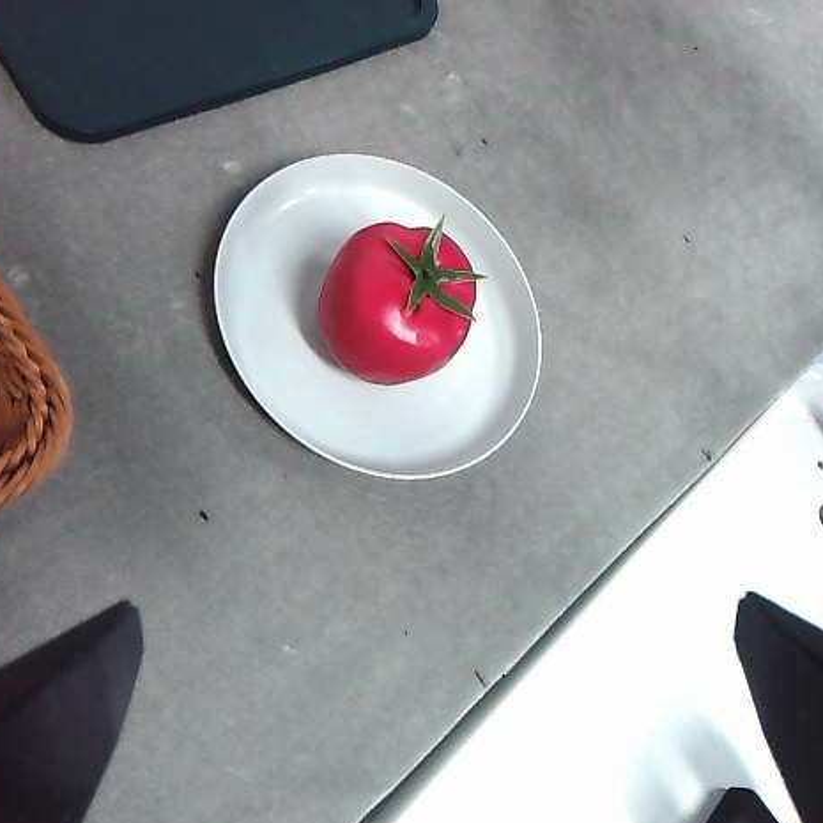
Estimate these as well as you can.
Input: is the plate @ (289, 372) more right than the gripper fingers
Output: No.
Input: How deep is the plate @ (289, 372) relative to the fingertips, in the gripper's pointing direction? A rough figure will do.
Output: 29 centimeters.
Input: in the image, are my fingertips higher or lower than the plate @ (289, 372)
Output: Lower.
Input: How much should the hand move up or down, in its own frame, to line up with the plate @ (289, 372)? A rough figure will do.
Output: Down 5 centimeters.
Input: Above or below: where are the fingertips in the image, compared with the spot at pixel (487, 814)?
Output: Above.
